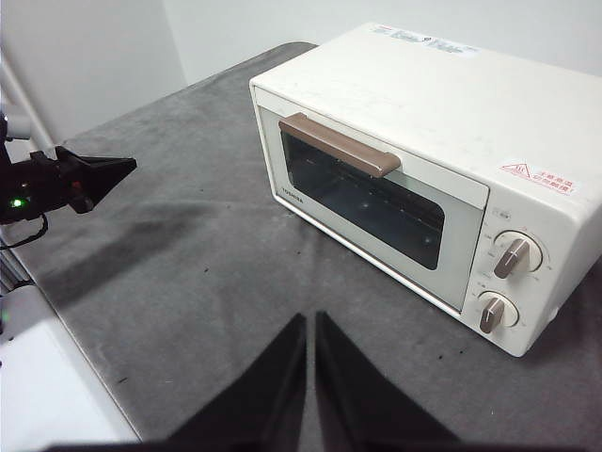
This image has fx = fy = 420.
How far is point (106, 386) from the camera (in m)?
0.440
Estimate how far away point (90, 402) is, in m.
0.429
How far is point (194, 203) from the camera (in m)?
0.641
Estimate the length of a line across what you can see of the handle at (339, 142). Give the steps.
True size ~ 2.4 cm
Edge pixels: (333, 157), (343, 134)
Size in the image = sqrt((343 - 333)**2 + (157 - 134)**2) = 25 px
